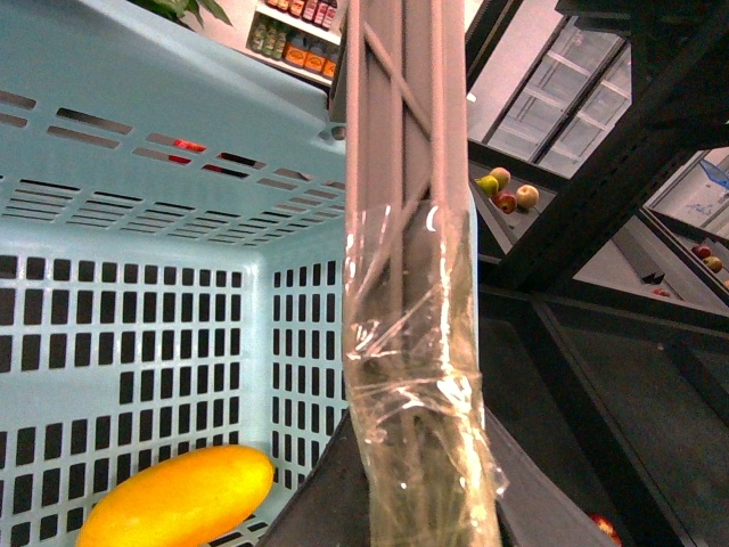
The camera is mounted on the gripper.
distance camera to the point at 115,31 (centimetres) ... 11.5
nearer to lens (the point at 686,108 / the point at 422,201) ... point at 422,201
camera distance difference the point at 629,197 vs the point at 246,121 (centimetres) ... 66.2
range the point at 299,243 to the point at 115,31 (centimetres) ... 22.8
the point at 186,280 distance from viewpoint (centimetres) ... 34.1
the point at 299,243 distance from viewpoint (centimetres) ... 33.9
